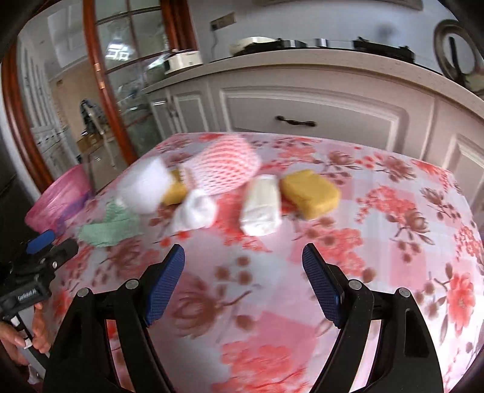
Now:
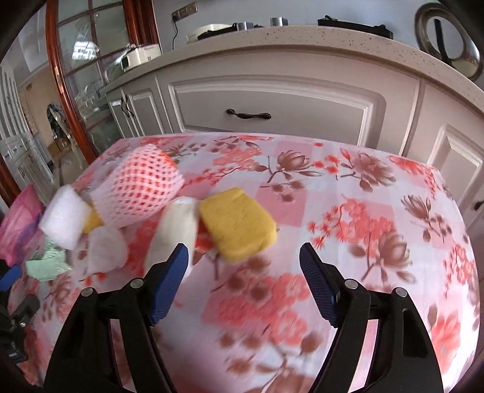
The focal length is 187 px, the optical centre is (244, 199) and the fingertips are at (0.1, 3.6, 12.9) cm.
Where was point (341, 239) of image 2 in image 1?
[379, 210]
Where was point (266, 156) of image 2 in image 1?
[320, 154]
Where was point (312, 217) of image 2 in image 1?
[358, 195]
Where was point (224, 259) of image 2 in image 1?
[302, 218]
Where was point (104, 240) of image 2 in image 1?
[196, 204]
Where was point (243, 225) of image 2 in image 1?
[320, 191]
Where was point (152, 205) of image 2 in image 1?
[240, 178]
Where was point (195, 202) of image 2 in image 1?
[276, 178]
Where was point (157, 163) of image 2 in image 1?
[243, 147]
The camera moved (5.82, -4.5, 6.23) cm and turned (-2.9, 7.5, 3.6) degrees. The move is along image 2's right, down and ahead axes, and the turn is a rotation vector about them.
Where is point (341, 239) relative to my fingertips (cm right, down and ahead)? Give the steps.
In image 1: (379, 210)
Lens distortion: too large to triangulate
Depth by eye ≈ 15.8 cm
Right of the camera ≈ 9.3 cm
Down from the camera ≈ 3.8 cm
From the fingertips = (right, down, depth) − fingertips = (9.3, 3.8, 15.8) − (0.1, 3.6, 12.9) = (9.2, 0.2, 2.9) cm
Between the fingers? no
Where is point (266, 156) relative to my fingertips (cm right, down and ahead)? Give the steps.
In image 1: (320, 154)
Lens distortion: too large to triangulate
Depth by eye ≈ 26.7 cm
Right of the camera ≈ 3.3 cm
Down from the camera ≈ -6.3 cm
From the fingertips = (right, down, depth) − fingertips = (3.3, -6.3, 26.7) − (0.1, 3.6, 12.9) = (3.2, -9.9, 13.8) cm
Between the fingers? no
